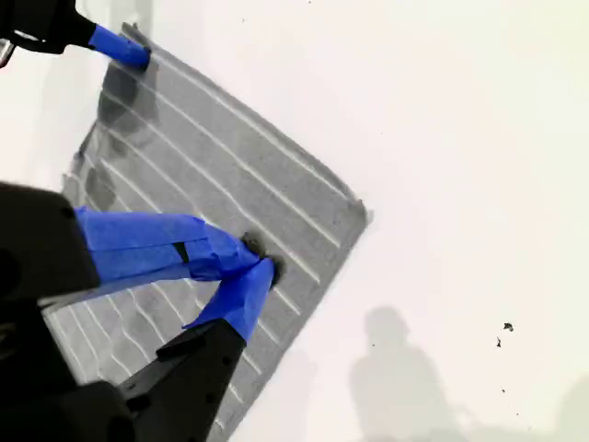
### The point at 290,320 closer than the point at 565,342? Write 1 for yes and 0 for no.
0

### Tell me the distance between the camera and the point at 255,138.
28.2cm

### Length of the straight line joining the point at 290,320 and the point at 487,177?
14.0cm

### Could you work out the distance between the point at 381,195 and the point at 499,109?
7.1cm

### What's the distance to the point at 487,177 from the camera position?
20.0cm

